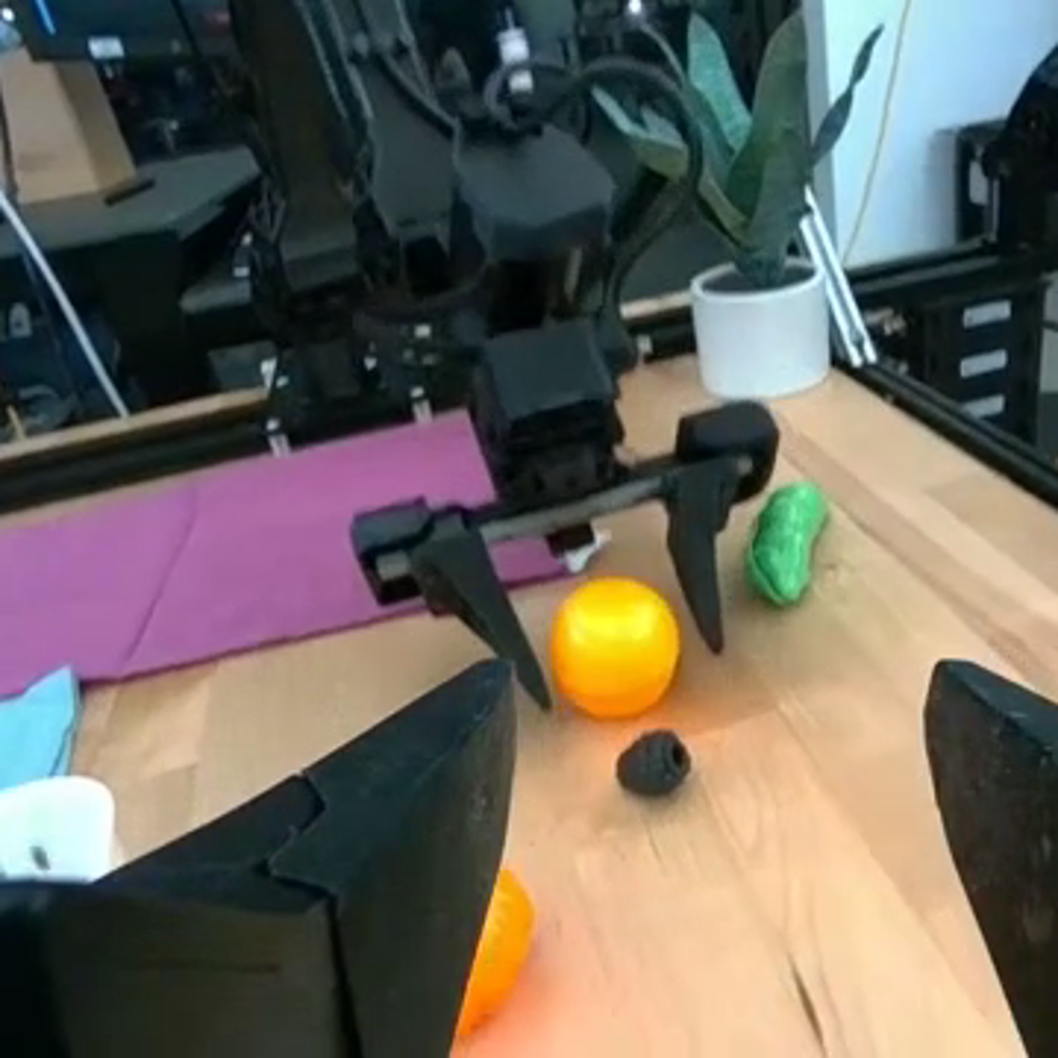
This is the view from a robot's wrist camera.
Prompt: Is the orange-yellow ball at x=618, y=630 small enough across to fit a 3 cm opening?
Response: No.

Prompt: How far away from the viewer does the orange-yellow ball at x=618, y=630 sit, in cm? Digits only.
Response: 37.7

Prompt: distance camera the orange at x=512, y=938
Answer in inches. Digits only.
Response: 10.8

